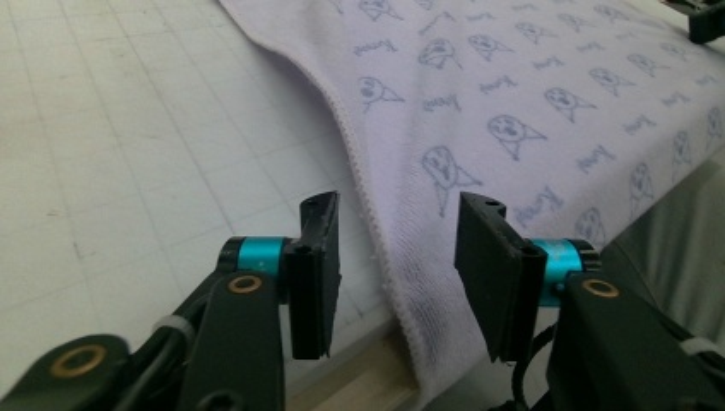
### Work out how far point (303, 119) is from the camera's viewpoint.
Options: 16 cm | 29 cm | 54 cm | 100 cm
16 cm

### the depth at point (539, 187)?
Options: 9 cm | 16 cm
16 cm

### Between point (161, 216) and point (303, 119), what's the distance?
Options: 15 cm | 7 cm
7 cm

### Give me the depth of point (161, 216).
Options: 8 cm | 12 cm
12 cm

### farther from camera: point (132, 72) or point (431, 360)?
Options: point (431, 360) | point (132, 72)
point (132, 72)

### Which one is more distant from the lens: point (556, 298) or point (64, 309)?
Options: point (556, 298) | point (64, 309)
point (64, 309)

